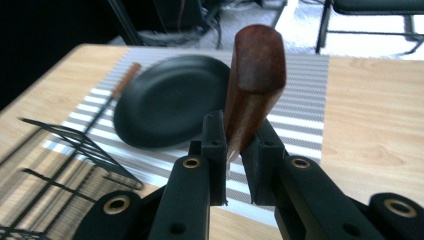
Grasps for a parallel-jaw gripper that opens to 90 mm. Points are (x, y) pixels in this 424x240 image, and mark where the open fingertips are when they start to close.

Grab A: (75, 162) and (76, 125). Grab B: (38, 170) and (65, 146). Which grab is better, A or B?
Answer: A

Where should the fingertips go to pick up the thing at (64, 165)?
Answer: [[61, 153], [86, 130]]

